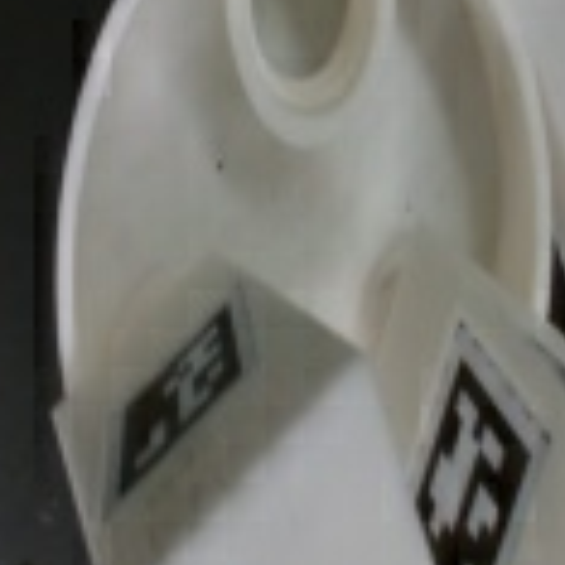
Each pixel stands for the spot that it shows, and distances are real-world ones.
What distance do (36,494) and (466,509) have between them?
0.106 meters

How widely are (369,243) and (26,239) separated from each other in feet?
0.255

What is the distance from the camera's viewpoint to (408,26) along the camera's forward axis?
0.167 metres

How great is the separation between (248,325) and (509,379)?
44 millimetres

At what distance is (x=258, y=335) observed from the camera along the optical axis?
0.112 metres

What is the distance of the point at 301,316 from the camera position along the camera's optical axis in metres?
0.107

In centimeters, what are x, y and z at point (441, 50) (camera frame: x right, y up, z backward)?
(3.6, 2.9, -16.9)

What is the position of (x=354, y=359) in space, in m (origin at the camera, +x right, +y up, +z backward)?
(0.009, -0.005, -0.091)

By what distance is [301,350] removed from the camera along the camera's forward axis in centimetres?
10.0

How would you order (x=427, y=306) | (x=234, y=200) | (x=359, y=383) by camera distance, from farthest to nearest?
(x=234, y=200)
(x=427, y=306)
(x=359, y=383)

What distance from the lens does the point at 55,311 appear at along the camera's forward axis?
0.178 m

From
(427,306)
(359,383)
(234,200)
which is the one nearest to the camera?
(359,383)

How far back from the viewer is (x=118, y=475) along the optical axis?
0.368 ft

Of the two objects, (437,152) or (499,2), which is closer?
(499,2)

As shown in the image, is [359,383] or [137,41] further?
[137,41]

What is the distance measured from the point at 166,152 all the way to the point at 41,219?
0.032m

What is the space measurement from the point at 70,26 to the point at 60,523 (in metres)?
0.068

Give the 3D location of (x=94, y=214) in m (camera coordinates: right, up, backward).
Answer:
(-0.038, 0.008, -0.156)

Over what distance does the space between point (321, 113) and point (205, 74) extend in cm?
2.8

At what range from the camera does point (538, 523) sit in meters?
0.116

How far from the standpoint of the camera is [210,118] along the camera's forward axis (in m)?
0.165

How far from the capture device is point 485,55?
0.167 meters
